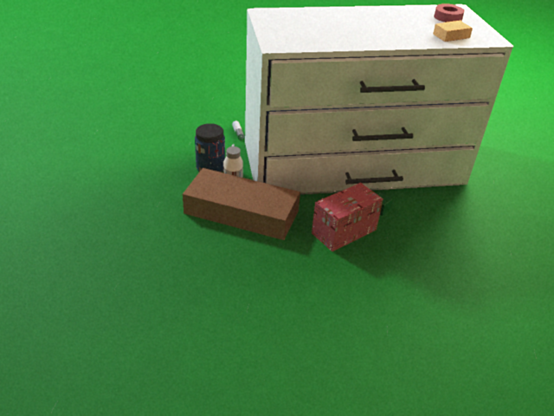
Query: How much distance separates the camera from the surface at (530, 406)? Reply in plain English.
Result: Its depth is about 88.4 centimeters.
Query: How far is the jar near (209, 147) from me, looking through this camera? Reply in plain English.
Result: 125.7 centimeters or so.
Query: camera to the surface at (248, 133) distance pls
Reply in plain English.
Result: 133.4 centimeters, roughly.
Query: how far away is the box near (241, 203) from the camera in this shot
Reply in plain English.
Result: The box near (241, 203) sits about 115.2 centimeters away.
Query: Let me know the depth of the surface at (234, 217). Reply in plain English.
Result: Maybe 115.7 centimeters.
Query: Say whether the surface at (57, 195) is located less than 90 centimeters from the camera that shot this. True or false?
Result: false
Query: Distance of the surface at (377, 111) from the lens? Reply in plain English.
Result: Somewhere near 115.1 centimeters.
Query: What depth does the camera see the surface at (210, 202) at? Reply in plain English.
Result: Roughly 115.4 centimeters.
